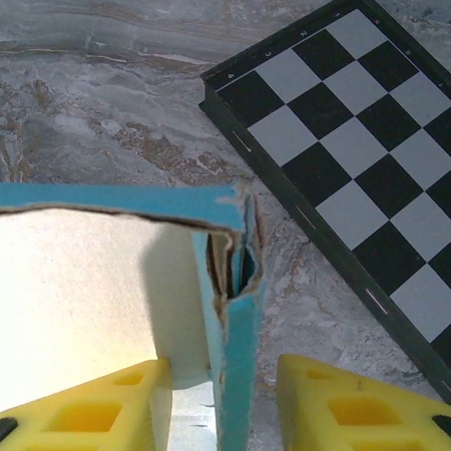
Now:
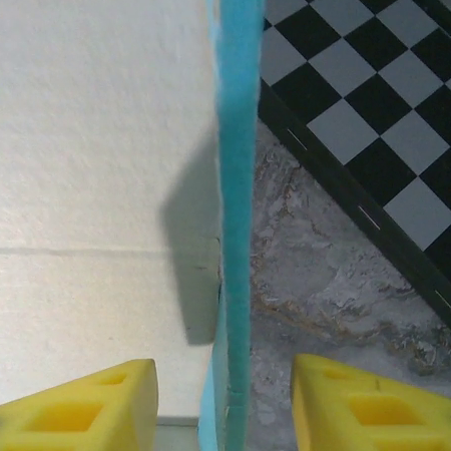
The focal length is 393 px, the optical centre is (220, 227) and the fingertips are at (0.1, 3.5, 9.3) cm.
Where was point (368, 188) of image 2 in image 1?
[375, 275]
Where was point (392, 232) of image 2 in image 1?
[398, 320]
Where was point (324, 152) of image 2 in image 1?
[332, 236]
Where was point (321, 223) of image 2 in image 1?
[328, 302]
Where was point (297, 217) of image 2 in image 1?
[304, 295]
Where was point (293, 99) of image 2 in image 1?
[303, 180]
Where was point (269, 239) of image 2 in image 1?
[274, 316]
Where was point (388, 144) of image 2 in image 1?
[397, 228]
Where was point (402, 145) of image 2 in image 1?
[412, 230]
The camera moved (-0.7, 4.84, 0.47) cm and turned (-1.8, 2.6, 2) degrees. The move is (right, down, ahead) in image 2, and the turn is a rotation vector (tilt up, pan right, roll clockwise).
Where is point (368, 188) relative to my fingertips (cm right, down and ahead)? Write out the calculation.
Match in image 1: (375, 275)
Lens distortion: small
With the camera's turn undone = (375, 275) rotated by (1.8, -2.6, -2) degrees = (356, 257)
Shift in y = 257 − 188 = 69 px
Pixels from centre = 257 − 227 = 30 px
Depth = (focal length × move down − pixels from centre × move ahead) / shift = (393 × 4.84 − 30 × 0.47) / 69 = (1902.12 − 14.1) / 69 = 1888.02 / 69 = 27.4 cm
Right of the camera = (x − centre x) × depth / focal length = (368 − 220) × 27.4 / 393 = 10.3 cm
Down from the camera = (y − centre y) × depth / focal length = (188 − 227) × 27.4 / 393 = -2.7 cm
Offset = (right, down, depth) − fingertips = (10.3, -2.7, 27.4) − (0.1, 3.5, 9.3) = (10.2, -6.2, 18.1) cm
Between the fingers? no
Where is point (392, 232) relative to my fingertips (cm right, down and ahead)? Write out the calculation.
Match in image 1: (398, 320)
Lens distortion: small
With the camera's turn undone = (398, 320) rotated by (1.8, -2.6, -2) degrees = (379, 300)
Shift in y = 300 − 232 = 68 px
Pixels from centre = 300 − 227 = 73 px
Depth = (focal length × move down − pixels from centre × move ahead) / shift = (393 × 4.84 − 73 × 0.47) / 68 = (1902.12 − 34.31) / 68 = 1867.81 / 68 = 27.5 cm
Right of the camera = (x − centre x) × depth / focal length = (392 − 220) × 27.5 / 393 = 12.0 cm
Down from the camera = (y − centre y) × depth / focal length = (232 − 227) × 27.5 / 393 = 0.3 cm
Offset = (right, down, depth) − fingertips = (12.0, 0.3, 27.5) − (0.1, 3.5, 9.3) = (11.9, -3.2, 18.2) cm
Between the fingers? no
